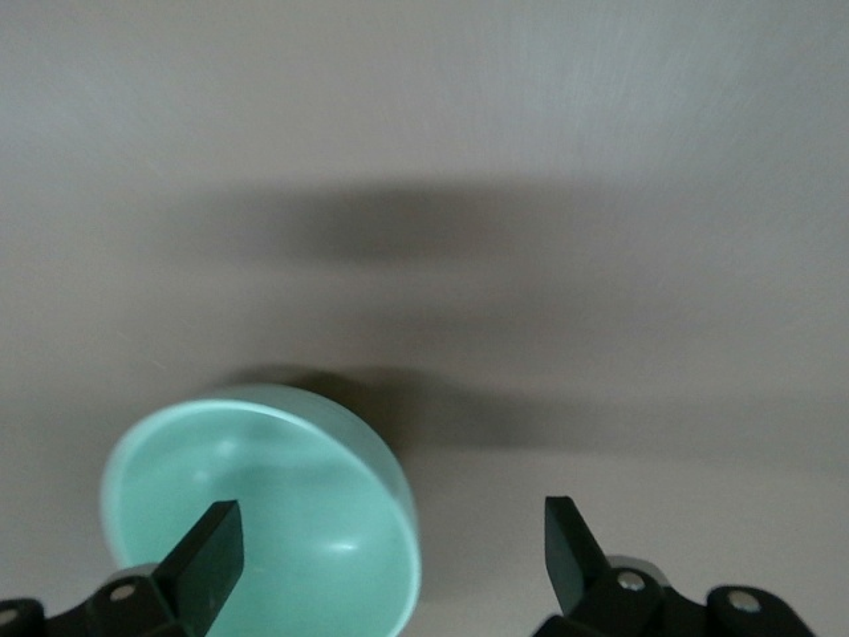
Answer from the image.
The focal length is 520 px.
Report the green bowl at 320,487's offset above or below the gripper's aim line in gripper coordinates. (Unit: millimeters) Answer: 29 millimeters down.
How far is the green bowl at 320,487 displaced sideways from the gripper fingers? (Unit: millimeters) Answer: 40 millimeters left.
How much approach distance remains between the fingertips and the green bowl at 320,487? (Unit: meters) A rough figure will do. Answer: 0.08 meters.
